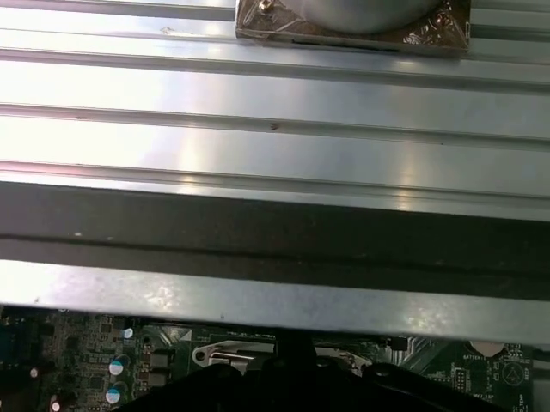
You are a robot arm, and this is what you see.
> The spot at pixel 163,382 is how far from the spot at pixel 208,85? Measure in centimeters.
19
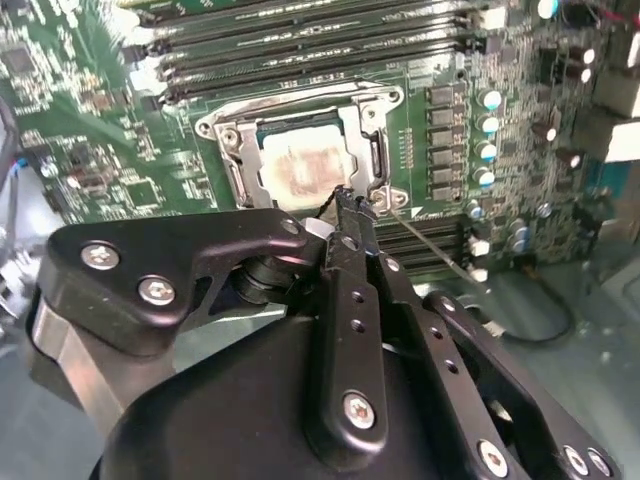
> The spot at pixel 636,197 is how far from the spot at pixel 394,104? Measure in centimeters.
13
